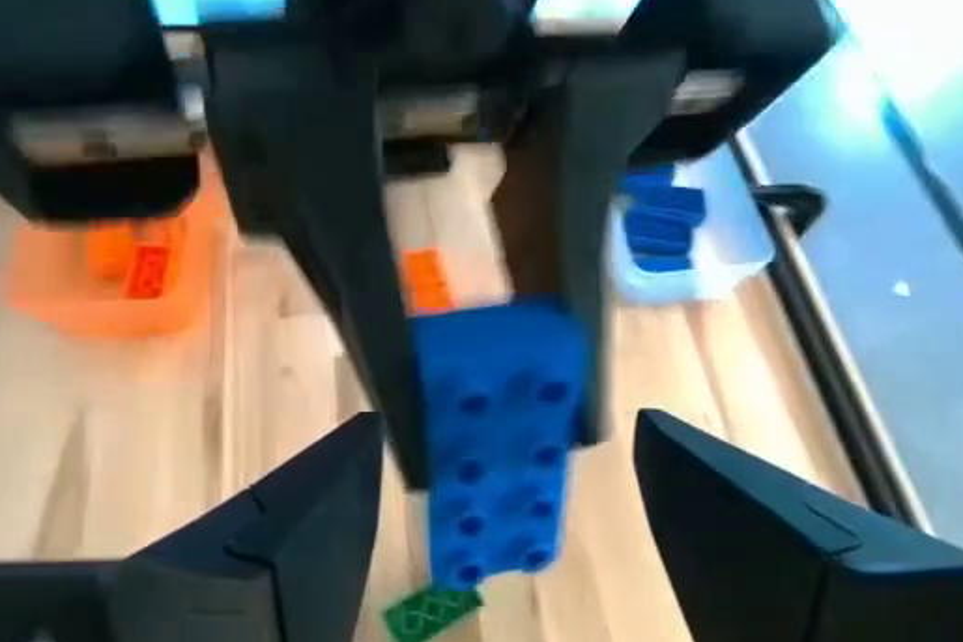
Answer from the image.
In the eye-in-hand camera, the up/down gap between the gripper's aim and the green block at <429, 611> is 262 mm down.
The gap from the gripper tips to the blue block at <503, 356> is around 14 mm.
The lateral offset of the green block at <429, 611> from the gripper fingertips is 30 mm to the left.
